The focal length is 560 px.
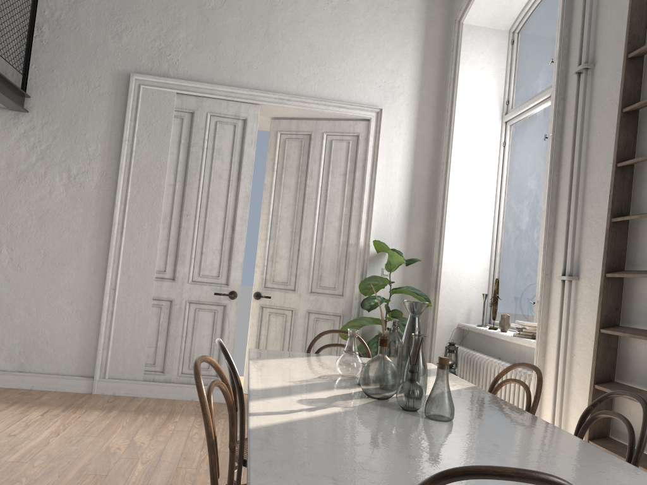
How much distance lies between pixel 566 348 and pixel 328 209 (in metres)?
3.00

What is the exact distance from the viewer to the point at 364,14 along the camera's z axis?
18.1 feet

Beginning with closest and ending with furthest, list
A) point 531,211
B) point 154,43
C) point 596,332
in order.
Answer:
point 596,332, point 531,211, point 154,43

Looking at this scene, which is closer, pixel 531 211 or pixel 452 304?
pixel 531 211

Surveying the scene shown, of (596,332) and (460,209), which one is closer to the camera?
(596,332)

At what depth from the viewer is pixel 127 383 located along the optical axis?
5040mm

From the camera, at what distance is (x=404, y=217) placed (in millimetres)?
5470

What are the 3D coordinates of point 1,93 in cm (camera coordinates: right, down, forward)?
(-259, -124, 450)

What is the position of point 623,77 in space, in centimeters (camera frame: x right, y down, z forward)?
(140, -79, 261)

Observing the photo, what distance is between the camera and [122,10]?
17.1 feet

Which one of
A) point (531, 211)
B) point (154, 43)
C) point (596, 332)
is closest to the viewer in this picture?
point (596, 332)

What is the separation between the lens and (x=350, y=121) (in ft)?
18.1

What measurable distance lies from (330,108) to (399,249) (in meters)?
1.52

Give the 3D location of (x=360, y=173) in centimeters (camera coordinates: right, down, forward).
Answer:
(36, -72, 546)

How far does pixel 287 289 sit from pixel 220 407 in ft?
4.27

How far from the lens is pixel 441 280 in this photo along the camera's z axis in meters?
5.11

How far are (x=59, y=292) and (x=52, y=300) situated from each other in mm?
97

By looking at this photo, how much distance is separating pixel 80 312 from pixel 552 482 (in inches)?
189

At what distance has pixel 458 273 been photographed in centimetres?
514

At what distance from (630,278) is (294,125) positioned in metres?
3.81

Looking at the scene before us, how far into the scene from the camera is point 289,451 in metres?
1.42

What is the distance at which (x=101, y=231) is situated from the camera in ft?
16.7

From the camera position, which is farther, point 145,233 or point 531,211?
point 145,233
